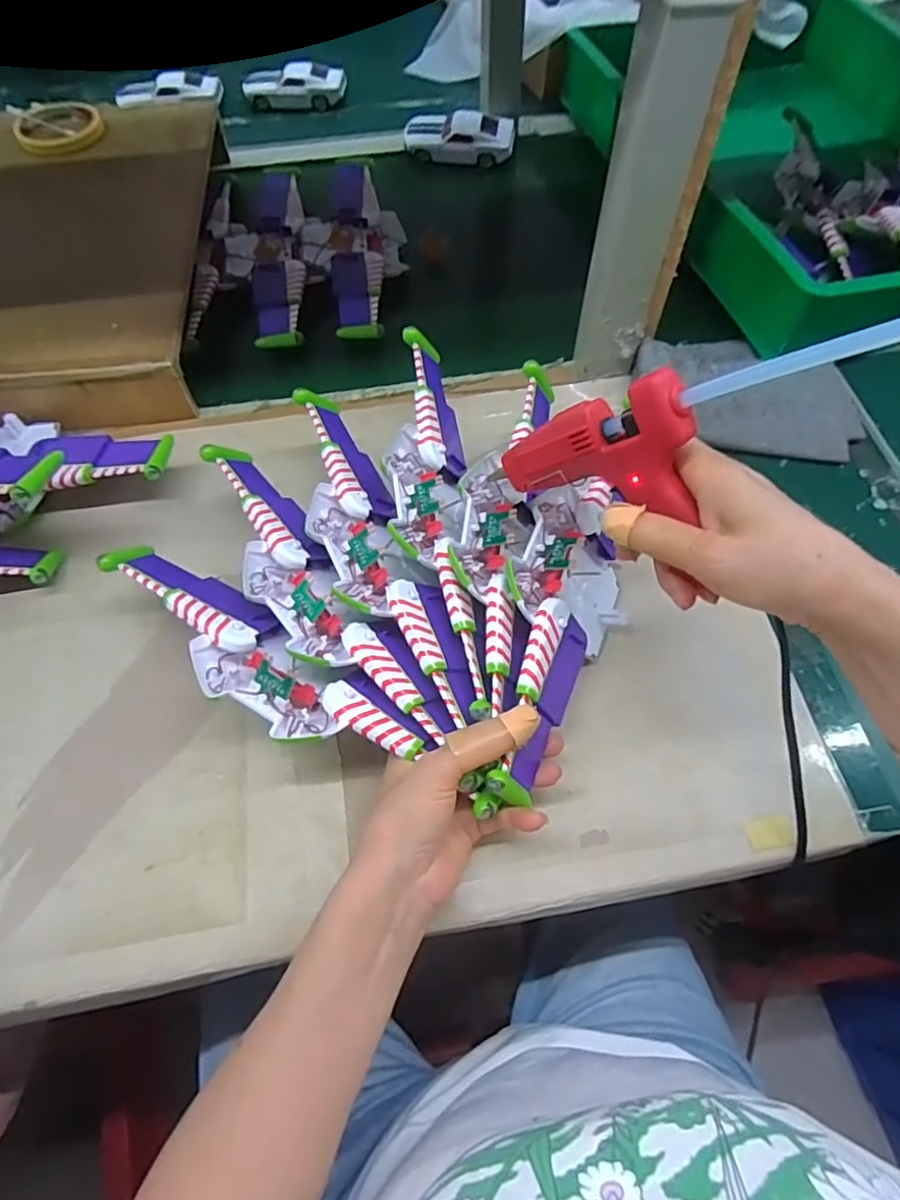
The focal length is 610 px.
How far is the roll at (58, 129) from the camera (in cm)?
66.0
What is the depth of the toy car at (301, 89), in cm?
80.3
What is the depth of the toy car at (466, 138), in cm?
74.0
